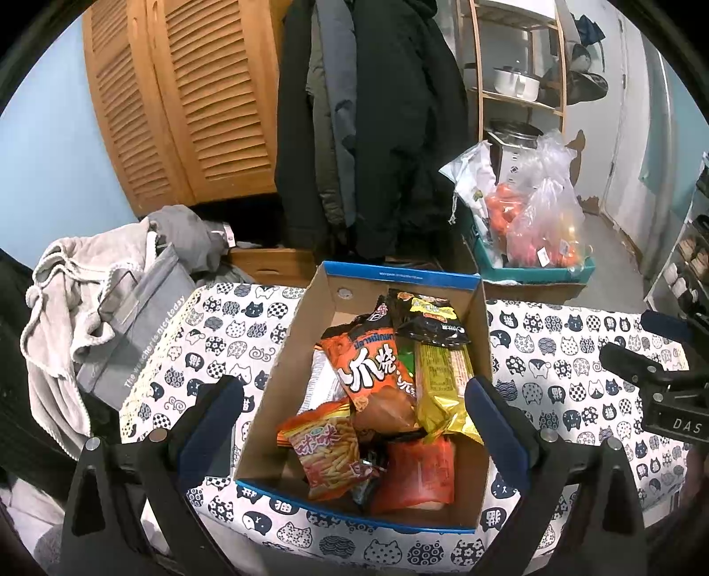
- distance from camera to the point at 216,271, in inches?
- The camera sees the point at 216,271 at a depth of 30.8 inches.
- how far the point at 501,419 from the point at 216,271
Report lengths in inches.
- Between the point at 501,419 and the point at 216,271, the distance is 34.1 inches.
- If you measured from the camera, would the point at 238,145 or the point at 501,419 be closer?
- In the depth comparison of the point at 238,145 and the point at 501,419, the closer one is the point at 501,419.
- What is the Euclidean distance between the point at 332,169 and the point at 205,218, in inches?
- From the point at 332,169 to the point at 205,218 it is 23.4 inches.
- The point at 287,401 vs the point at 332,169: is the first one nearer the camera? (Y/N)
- Y
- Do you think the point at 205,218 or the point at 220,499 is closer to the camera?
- Of the point at 205,218 and the point at 220,499, nearest the camera position is the point at 220,499.
